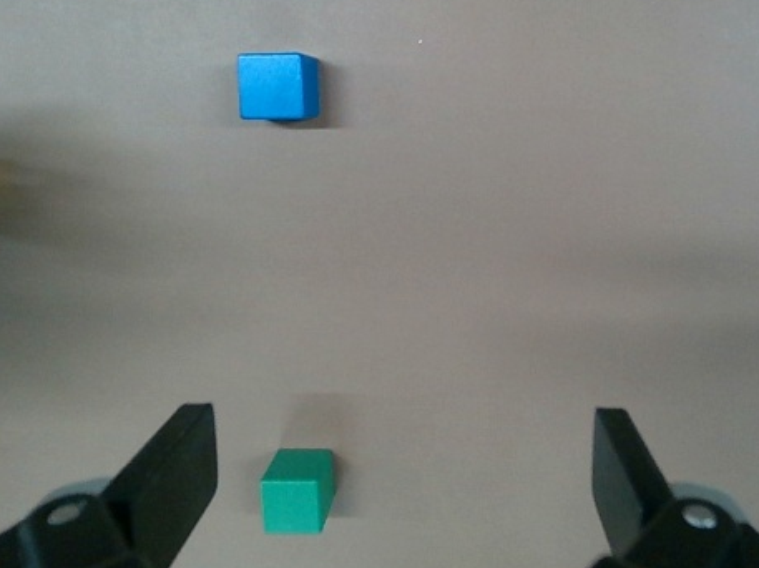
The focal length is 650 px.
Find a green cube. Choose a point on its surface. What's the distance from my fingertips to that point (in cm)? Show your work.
Where the fingertips would meet: pixel (411, 424), depth ≈ 16.4 cm
Green cube: pixel (301, 477), depth ≈ 53.6 cm
Ahead = object depth − fingertip depth = 53.6 − 16.4 = 37.2 cm
Right of the fingertips ≈ -11.7 cm
Down from the fingertips ≈ 18.1 cm
Total distance = √(ahead² + right² + down²) = √(37.2² + (-11.7)² + 18.1²) = 43.0 cm
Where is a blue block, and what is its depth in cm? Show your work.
Location: (278, 80)
Opposite edges: (239, 87), (318, 87)
Span in the image = 318 − 239 = 79 px
Real span ≈ 5.8 cm
Depth = focal length × real span ÷ span in the image = 650 × 5.8 ÷ 79 = 47.7 cm
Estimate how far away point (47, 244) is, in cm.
55.7
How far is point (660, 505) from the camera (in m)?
0.113
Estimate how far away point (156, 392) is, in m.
0.573
